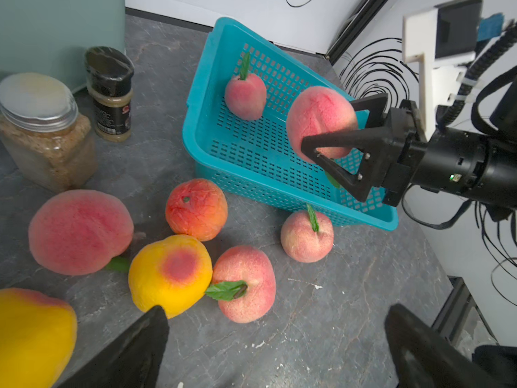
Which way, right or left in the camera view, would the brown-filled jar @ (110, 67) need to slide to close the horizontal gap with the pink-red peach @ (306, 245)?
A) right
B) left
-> A
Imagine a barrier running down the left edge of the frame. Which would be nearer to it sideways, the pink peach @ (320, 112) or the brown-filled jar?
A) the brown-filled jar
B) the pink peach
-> A
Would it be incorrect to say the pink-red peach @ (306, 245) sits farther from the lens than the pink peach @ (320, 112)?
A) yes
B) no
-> B
